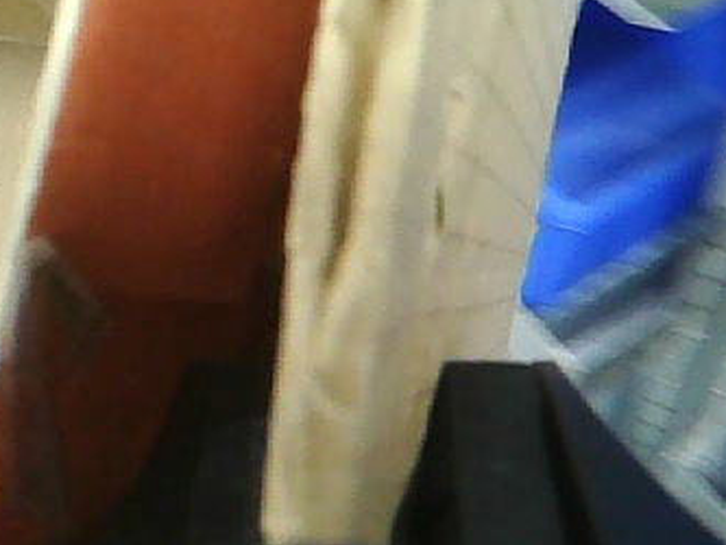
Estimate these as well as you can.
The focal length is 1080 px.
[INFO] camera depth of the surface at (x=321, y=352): 8.2 centimetres.
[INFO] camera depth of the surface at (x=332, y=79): 8.2 centimetres.
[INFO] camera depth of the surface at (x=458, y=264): 11.8 centimetres.
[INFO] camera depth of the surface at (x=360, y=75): 8.3 centimetres.
